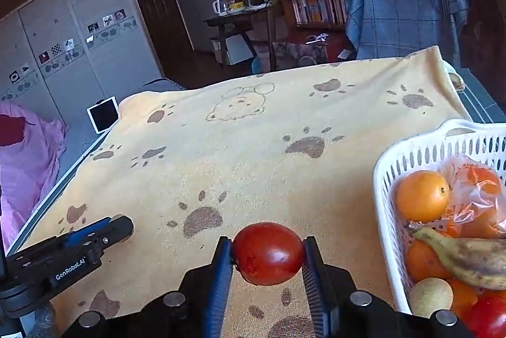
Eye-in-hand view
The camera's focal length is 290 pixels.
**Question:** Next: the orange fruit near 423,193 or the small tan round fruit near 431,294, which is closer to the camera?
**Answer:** The small tan round fruit is closer to the camera.

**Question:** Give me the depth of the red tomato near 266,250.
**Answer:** Estimated at 10.7 centimeters.

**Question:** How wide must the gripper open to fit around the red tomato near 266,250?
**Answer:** Something like 2.8 centimeters.

